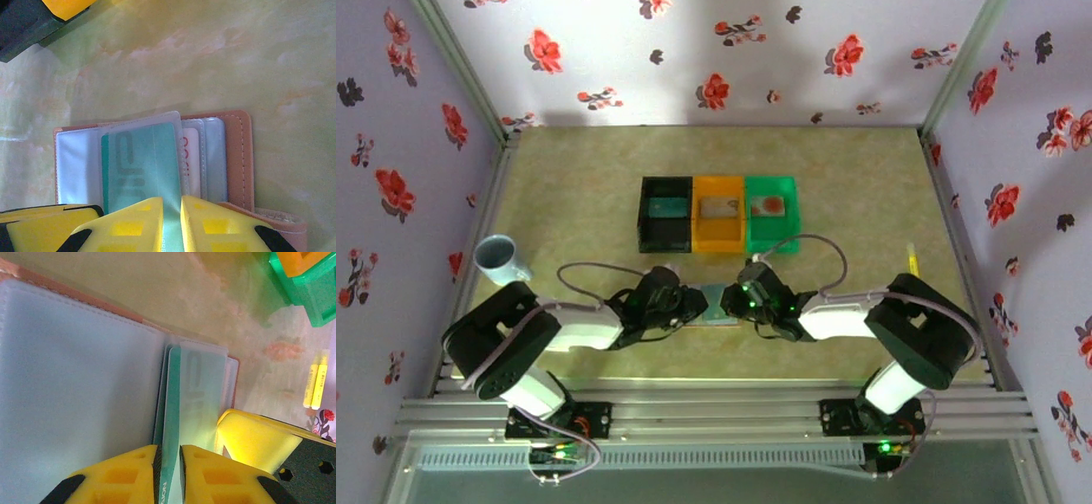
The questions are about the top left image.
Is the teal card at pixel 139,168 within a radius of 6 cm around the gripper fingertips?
Yep
